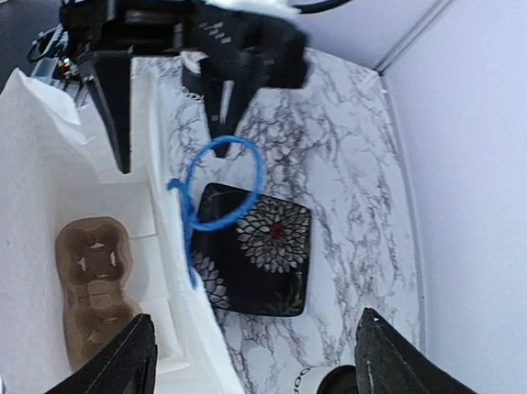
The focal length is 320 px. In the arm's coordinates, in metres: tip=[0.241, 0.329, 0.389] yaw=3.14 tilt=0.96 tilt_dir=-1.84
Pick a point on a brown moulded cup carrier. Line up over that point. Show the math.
Brown moulded cup carrier: pixel (94, 257)
Going straight down, the gripper lands at: (161, 316)
Gap right in the picture ≈ -0.106 m
Gap up in the picture ≈ 0.078 m
Picture right, in the arm's axes = (cos(yaw), sin(yaw)) = (cos(3.14), sin(3.14)) = (-1.000, 0.002)
Picture up, in the arm's axes = (-sin(yaw), cos(yaw)) = (-0.002, -1.000)
Move = gap right * picture right + gap up * picture up = -0.106 * (-1.000, 0.002) + 0.078 * (-0.002, -1.000) = (0.106, -0.078) m
Goal = tip + move = (0.241, 0.329) + (0.106, -0.078) = (0.347, 0.251) m
Distance to move = sqrt(0.106^2 + (-0.078)^2) = 0.132 m
Lined up before the move (within 0.02 m)? 0.132 >= 0.02, so no
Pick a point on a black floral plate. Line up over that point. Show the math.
Black floral plate: pixel (252, 263)
Going straight down, the gripper lands at: (161, 316)
Gap right in the picture ≈ 0.136 m
Gap up in the picture ≈ 0.090 m
Picture right, in the arm's axes = (cos(yaw), sin(yaw)) = (cos(3.14), sin(3.14)) = (-1.000, 0.002)
Picture up, in the arm's axes = (-sin(yaw), cos(yaw)) = (-0.002, -1.000)
Move = gap right * picture right + gap up * picture up = 0.136 * (-1.000, 0.002) + 0.090 * (-0.002, -1.000) = (-0.136, -0.090) m
Goal = tip + move = (0.241, 0.329) + (-0.136, -0.090) = (0.105, 0.239) m
Distance to move = sqrt((-0.136)^2 + (-0.090)^2) = 0.163 m
Lined up before the move (within 0.02 m)? 0.163 >= 0.02, so no
